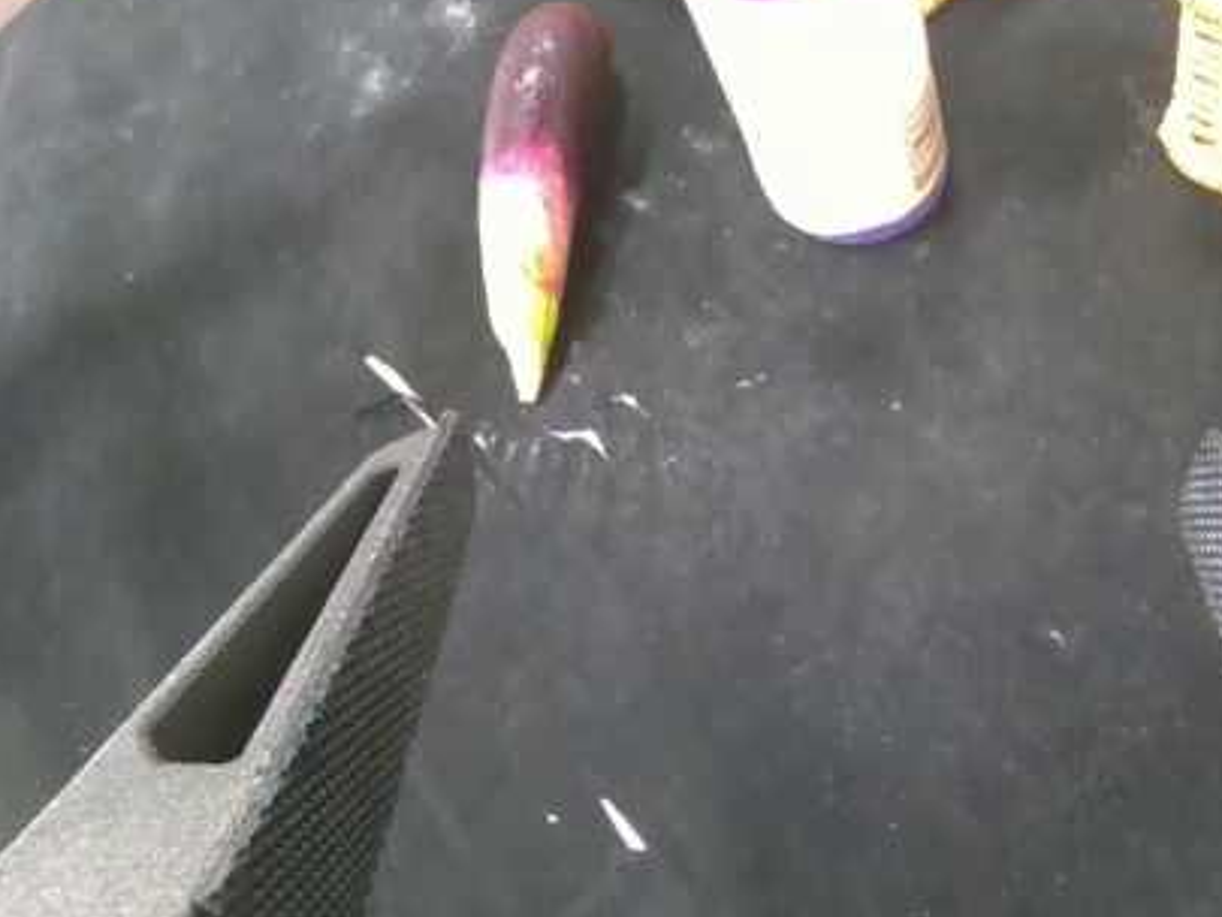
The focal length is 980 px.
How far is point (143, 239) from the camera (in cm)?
48.4
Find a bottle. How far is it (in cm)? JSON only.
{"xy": [804, 16], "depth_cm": 25.9}
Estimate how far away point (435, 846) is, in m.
0.306
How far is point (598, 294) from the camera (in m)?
0.374
